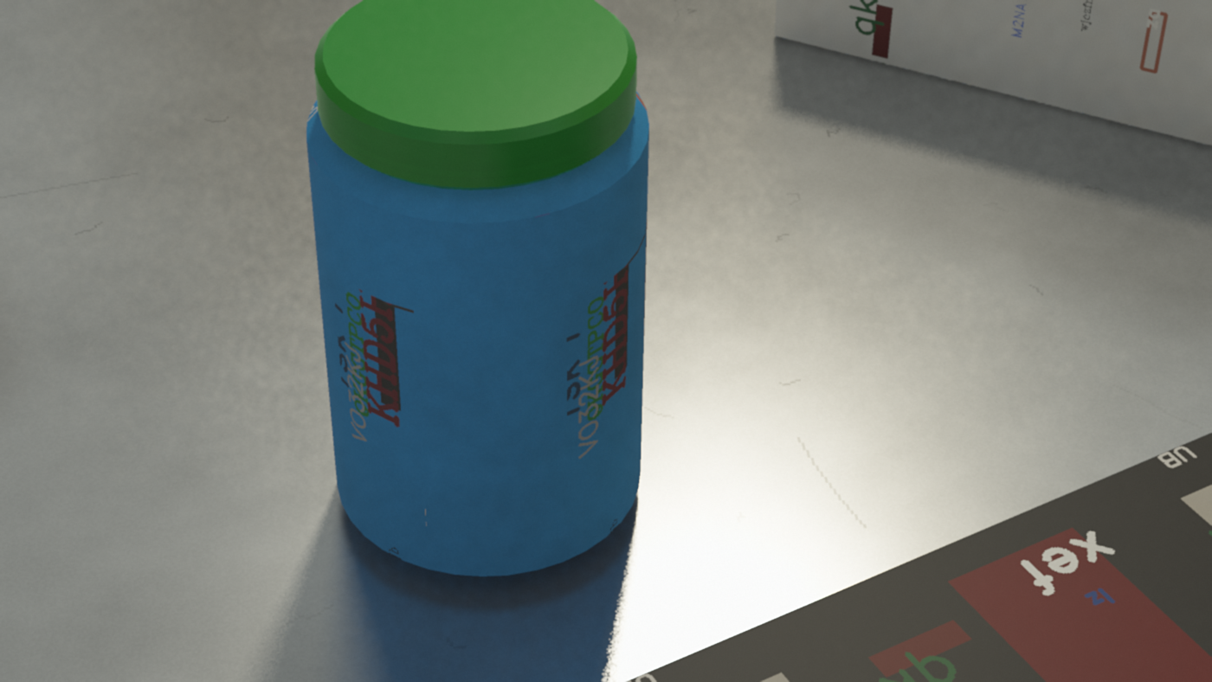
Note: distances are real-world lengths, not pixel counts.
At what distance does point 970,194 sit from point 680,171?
8.9 centimetres

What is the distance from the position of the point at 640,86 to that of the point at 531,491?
23.6 centimetres

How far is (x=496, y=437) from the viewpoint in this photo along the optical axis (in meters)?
0.52

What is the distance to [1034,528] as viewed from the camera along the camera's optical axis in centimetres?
53.9

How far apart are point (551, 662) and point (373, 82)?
145 millimetres

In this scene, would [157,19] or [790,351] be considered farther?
[157,19]

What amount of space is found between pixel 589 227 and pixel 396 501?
91 millimetres

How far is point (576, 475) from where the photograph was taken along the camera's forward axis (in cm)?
53.7

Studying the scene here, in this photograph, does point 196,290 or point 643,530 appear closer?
point 643,530

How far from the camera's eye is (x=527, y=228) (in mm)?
485

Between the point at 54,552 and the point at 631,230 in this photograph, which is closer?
the point at 631,230

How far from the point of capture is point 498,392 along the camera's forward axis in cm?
51.1

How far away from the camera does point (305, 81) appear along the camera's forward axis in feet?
2.41

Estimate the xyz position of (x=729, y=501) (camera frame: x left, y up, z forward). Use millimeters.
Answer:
(-32, -41, 578)

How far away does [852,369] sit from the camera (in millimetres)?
621

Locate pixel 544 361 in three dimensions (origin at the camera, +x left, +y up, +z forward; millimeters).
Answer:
(14, -5, 509)

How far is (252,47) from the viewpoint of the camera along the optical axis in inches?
29.58

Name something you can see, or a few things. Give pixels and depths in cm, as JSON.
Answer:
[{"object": "jar", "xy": [481, 275], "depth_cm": 49.0}]
